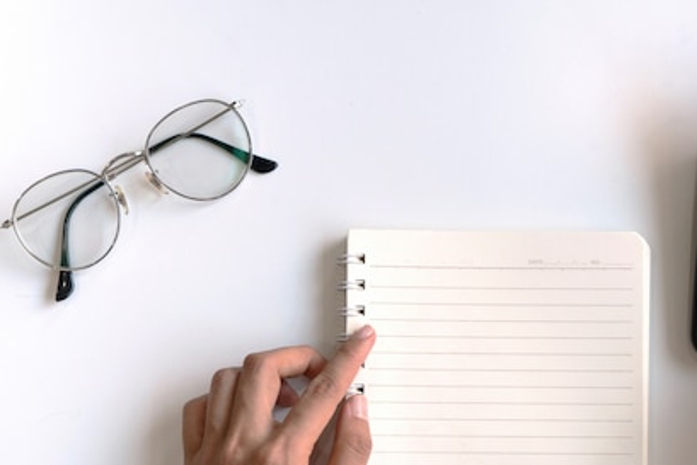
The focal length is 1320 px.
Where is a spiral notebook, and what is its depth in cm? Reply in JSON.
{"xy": [500, 448], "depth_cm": 64.8}
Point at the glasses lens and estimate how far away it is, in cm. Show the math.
Pixel: (200, 150)
Endpoints: (149, 164), (251, 137)
Apparent size = sqrt((251 - 149)**2 + (164 - 137)**2) = 106 px
Real size ~ 5.3 cm
Distance from the camera = focal length * real size / apparent size = 1320 * 5.3 / 106 = 66.0 cm
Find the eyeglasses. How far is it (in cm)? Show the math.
Pixel: (99, 205)
Endpoints: (24, 246), (246, 126)
Apparent size = sqrt((246 - 24)**2 + (246 - 126)**2) = 252 px
Real size ~ 12.7 cm
Distance from the camera = focal length * real size / apparent size = 1320 * 12.7 / 252 = 66.5 cm
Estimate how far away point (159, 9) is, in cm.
67.4
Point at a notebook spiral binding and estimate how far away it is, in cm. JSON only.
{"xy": [358, 387], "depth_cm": 65.0}
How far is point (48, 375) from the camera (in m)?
0.662
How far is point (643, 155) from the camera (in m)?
0.665
